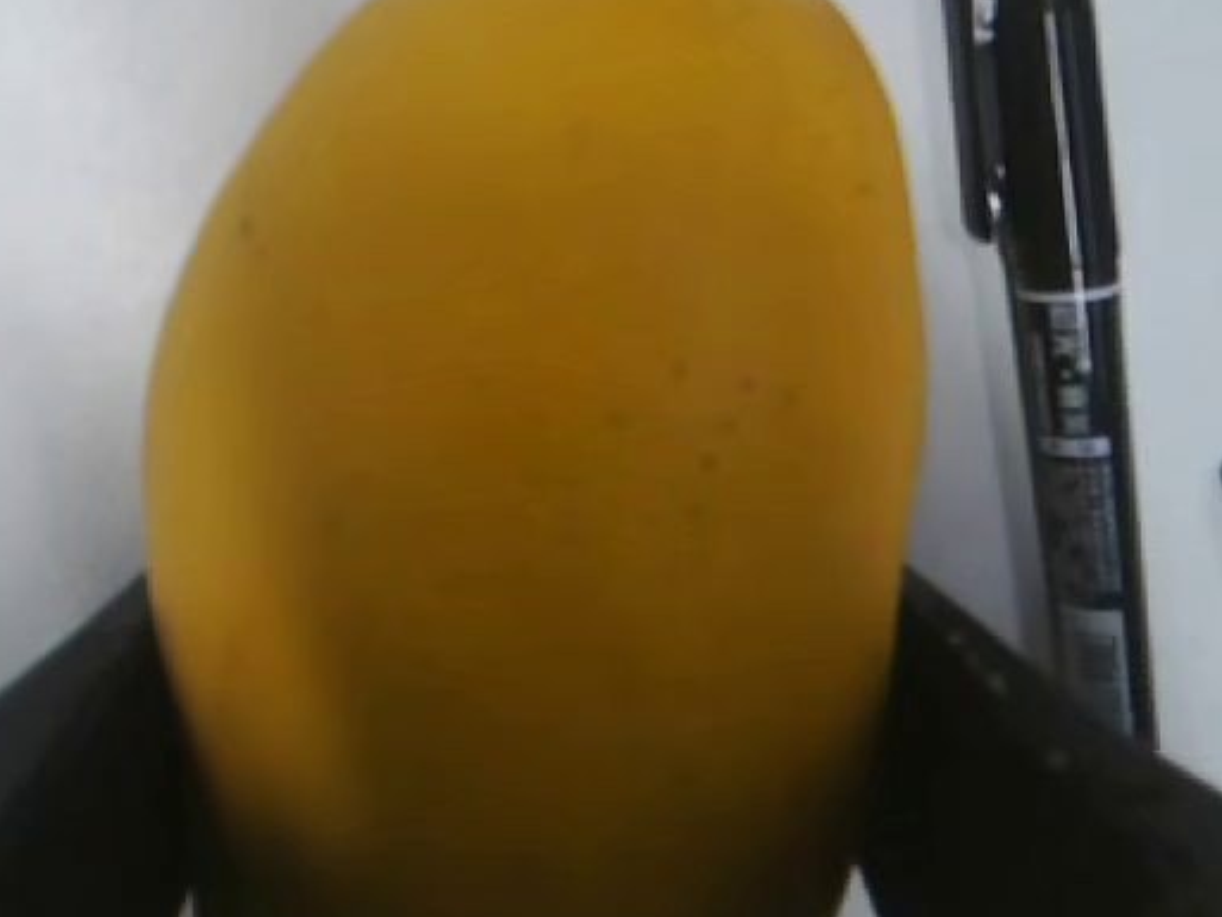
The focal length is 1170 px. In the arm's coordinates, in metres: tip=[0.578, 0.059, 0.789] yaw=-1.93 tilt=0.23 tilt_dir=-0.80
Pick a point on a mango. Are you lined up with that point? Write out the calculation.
Mango: at (541, 418)
Spot straight below the gripper: (529, 672)
Offset right in the picture: about -0.004 m
Offset up in the picture: about 0.036 m
Picture right, in the arm's axes = (cos(yaw), sin(yaw)) = (cos(-1.93), sin(-1.93)) = (-0.352, -0.936)
Picture up, in the arm's axes = (-sin(yaw), cos(yaw)) = (0.936, -0.352)
Move = offset right * picture right + offset up * picture up = -0.004 * (-0.352, -0.936) + 0.036 * (0.936, -0.352) = (0.035, -0.009) m
Goal = tip + move = (0.578, 0.059) + (0.035, -0.009) = (0.613, 0.050) m
Distance to move = sqrt(0.035^2 + (-0.009)^2) = 0.036 m
Lined up (within 0.02 m)? 0.036 >= 0.02, so no
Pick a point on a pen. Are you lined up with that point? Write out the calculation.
Pen: at (1049, 227)
Spot straight below the gripper: (529, 672)
Offset right in the picture: about 0.057 m
Offset up in the picture: about 0.045 m
Picture right, in the arm's axes = (cos(yaw), sin(yaw)) = (cos(-1.93), sin(-1.93)) = (-0.352, -0.936)
Picture up, in the arm's axes = (-sin(yaw), cos(yaw)) = (0.936, -0.352)
Move = offset right * picture right + offset up * picture up = 0.057 * (-0.352, -0.936) + 0.045 * (0.936, -0.352) = (0.022, -0.069) m
Goal = tip + move = (0.578, 0.059) + (0.022, -0.069) = (0.600, -0.010) m
Distance to move = sqrt(0.022^2 + (-0.069)^2) = 0.072 m
Lined up (within 0.02 m)? 0.072 >= 0.02, so no
